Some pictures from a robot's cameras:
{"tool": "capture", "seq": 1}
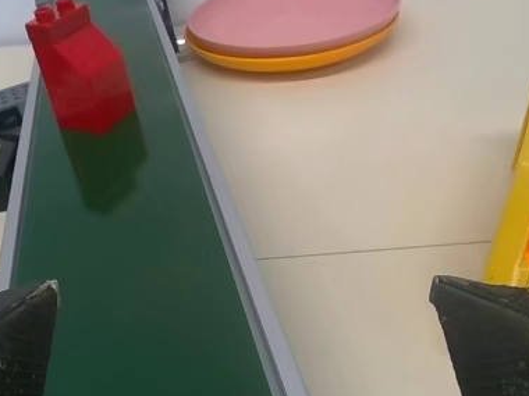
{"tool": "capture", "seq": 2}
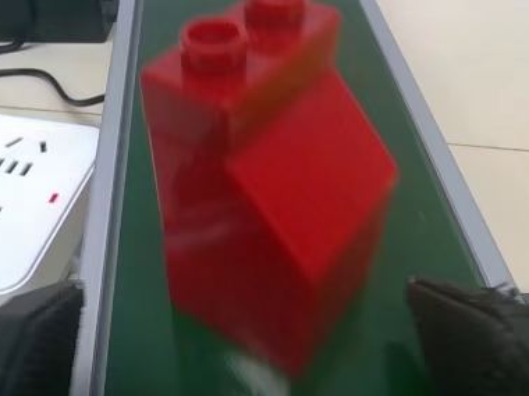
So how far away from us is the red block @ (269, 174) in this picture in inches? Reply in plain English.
The depth of the red block @ (269, 174) is 3.6 inches.
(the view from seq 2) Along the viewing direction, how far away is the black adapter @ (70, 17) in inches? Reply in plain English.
The distance from the camera to the black adapter @ (70, 17) is 12.7 inches.
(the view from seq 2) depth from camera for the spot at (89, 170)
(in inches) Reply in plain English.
The distance between the camera and the spot at (89, 170) comes out to 8.5 inches.
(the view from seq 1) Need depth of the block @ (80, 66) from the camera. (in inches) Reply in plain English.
The camera is separated from the block @ (80, 66) by 11.2 inches.
